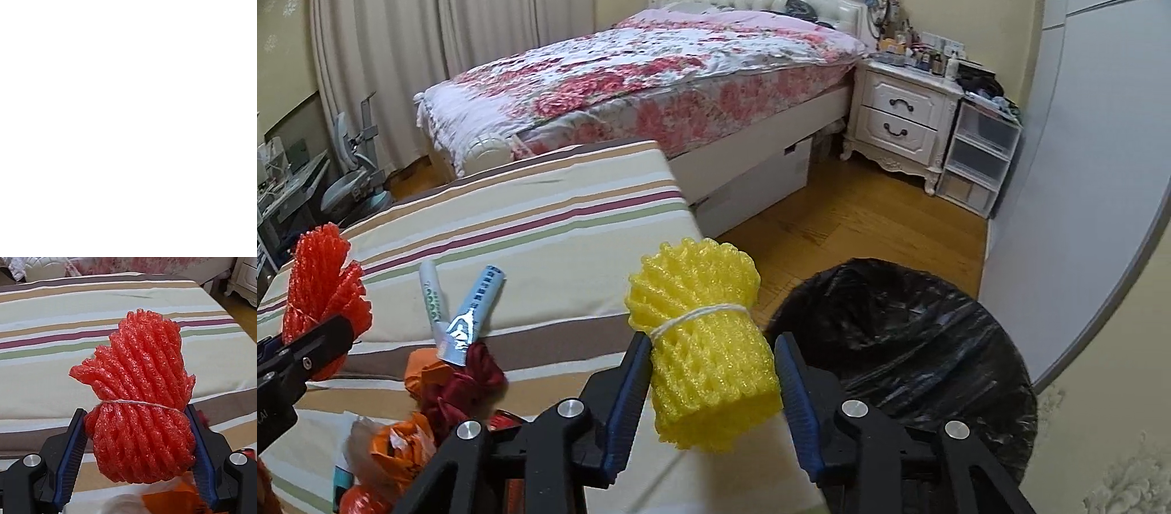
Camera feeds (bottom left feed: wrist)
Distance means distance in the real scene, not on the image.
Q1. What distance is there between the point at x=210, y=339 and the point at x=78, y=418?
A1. 24.0 centimeters.

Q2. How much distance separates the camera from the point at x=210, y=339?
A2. 29.7 centimeters.

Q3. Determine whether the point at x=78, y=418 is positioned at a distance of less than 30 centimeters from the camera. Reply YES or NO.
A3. YES.

